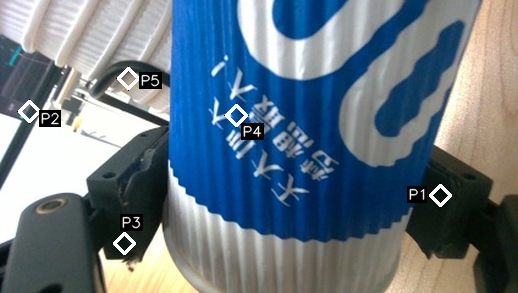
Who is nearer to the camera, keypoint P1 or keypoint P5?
Keypoint P1 is closer.
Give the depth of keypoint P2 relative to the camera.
Estimated at 95.6 cm.
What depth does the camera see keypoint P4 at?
5.1 cm.
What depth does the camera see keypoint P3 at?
It's 7.3 cm away.
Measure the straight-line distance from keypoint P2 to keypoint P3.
Straight line: 119.9 cm.
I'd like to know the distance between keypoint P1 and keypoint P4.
About 6.1 cm, straight-line.
